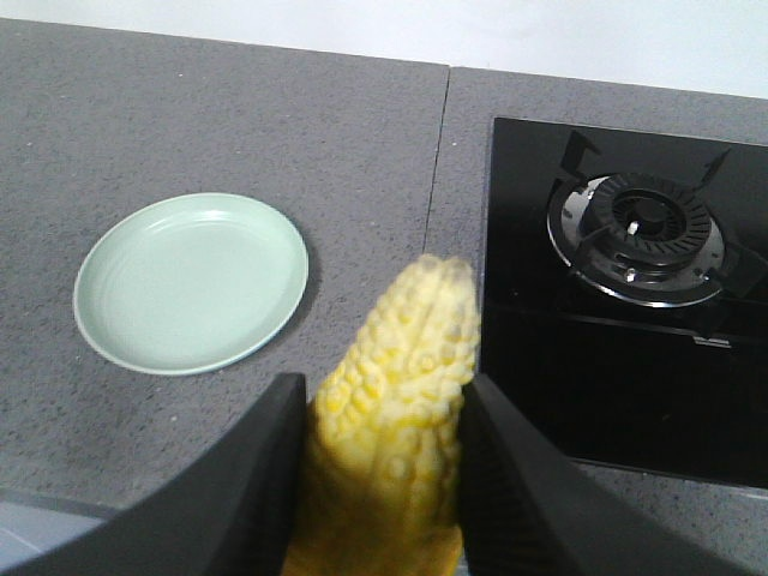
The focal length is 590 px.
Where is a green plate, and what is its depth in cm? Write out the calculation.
Position in the image: (190, 285)
Edges: (73, 307), (307, 261)
Span in pixels = sqrt((307 - 73)^2 + (307 - 261)^2) = 238 px
Actual span ≈ 19.8 cm
Depth = focal length * actual span / span in pixels = 590 * 19.8 / 238 = 49.1 cm
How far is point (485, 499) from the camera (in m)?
0.08
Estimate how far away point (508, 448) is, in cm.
8.7
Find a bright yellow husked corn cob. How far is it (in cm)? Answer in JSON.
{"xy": [379, 473], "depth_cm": 10.0}
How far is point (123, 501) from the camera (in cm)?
42.8
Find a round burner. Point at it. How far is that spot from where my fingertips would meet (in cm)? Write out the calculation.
Where the fingertips would meet: pixel (382, 416), depth ≈ 12.0 cm
Round burner: pixel (636, 234), depth ≈ 55.9 cm
Forward = object depth - fingertip depth = 55.9 - 12.0 = 43.9 cm
Right of the fingertips ≈ 23.8 cm
Down from the fingertips ≈ -6.2 cm
Distance = sqrt(forward^2 + right^2 + down^2) = sqrt(43.9^2 + 23.8^2 + (-6.2)^2) = 50.3 cm
